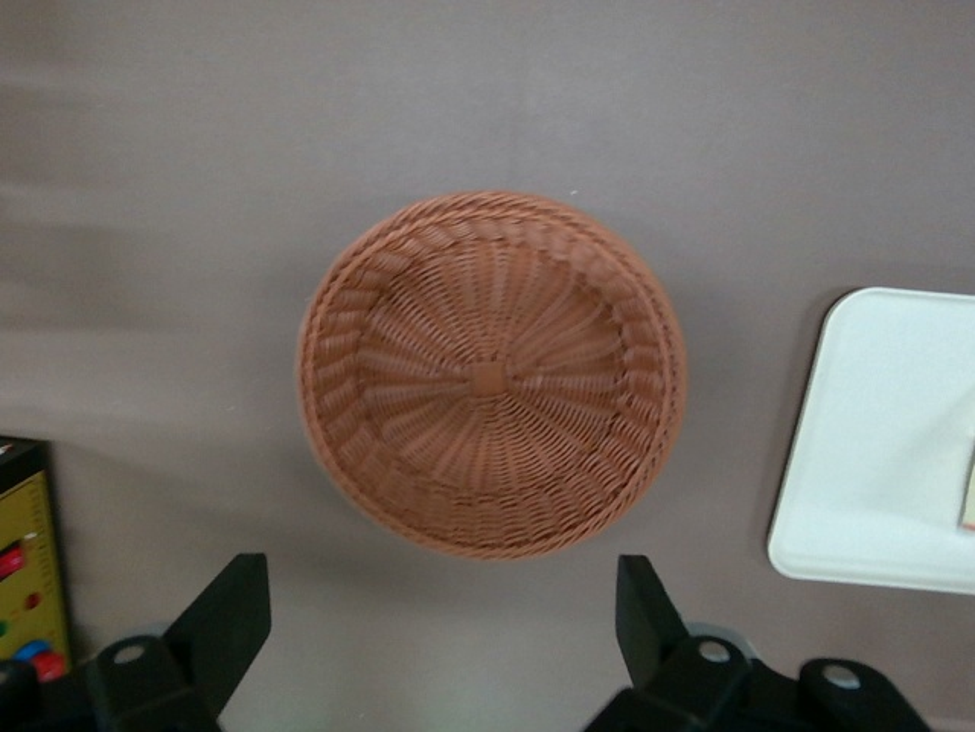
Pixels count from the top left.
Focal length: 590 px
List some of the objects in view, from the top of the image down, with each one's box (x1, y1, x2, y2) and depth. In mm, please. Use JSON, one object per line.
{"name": "brown wicker basket", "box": [299, 192, 686, 558], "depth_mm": 487}
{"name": "white tray", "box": [769, 288, 975, 593], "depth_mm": 515}

